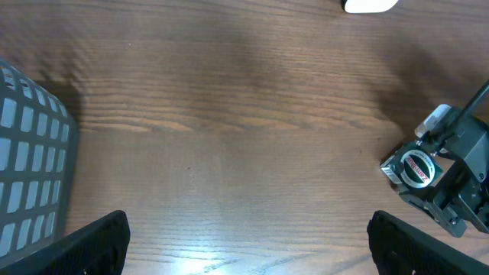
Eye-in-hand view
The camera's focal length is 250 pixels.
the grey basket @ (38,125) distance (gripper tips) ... 264 millimetres
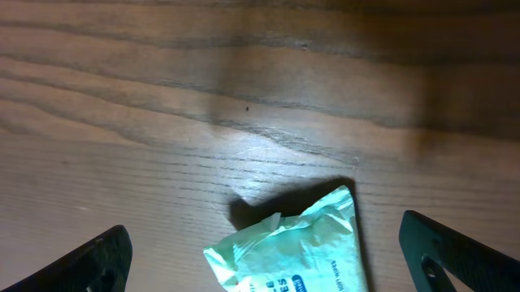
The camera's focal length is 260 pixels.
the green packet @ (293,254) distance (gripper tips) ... 35 millimetres
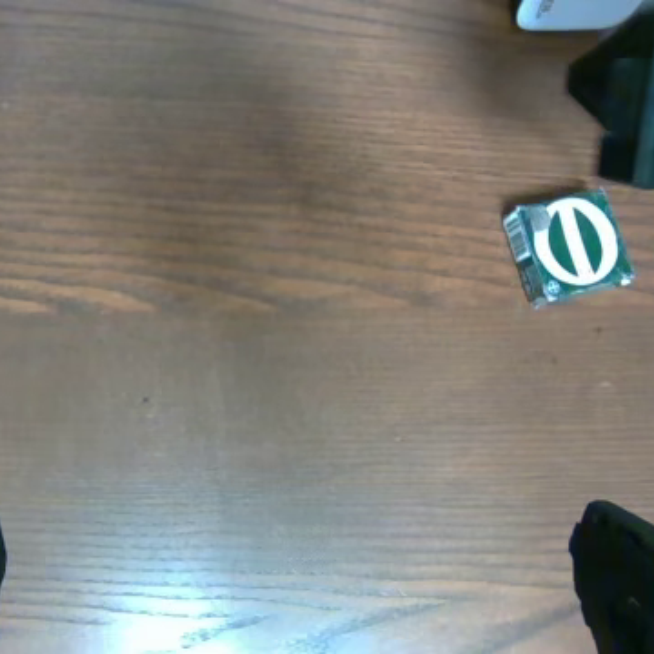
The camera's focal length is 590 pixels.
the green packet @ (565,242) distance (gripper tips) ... 353 millimetres
